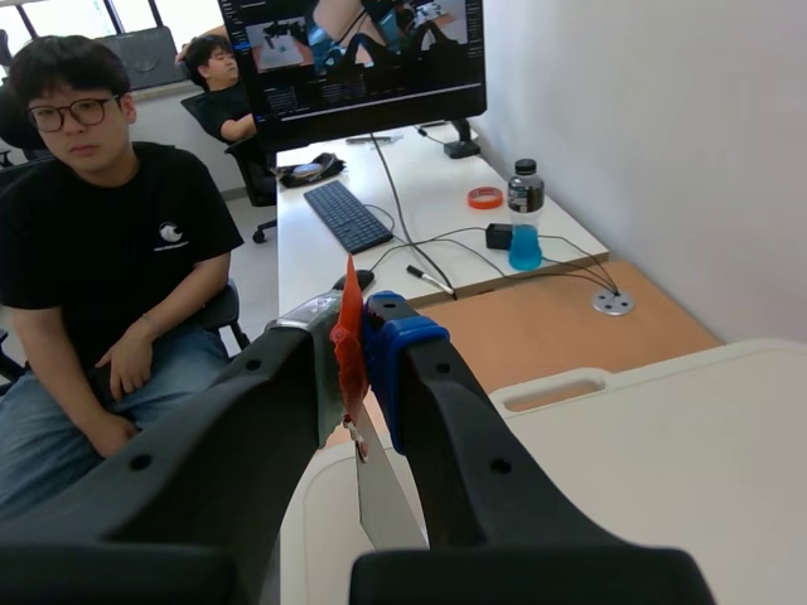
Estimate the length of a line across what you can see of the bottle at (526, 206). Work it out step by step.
Real size ≈ 22.7 cm
Opposite edges: (526, 159), (526, 270)
Size in pixels = 270 − 159 = 111 px
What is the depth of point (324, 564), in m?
0.380
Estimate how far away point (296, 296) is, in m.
1.040
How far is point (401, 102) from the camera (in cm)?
127.3
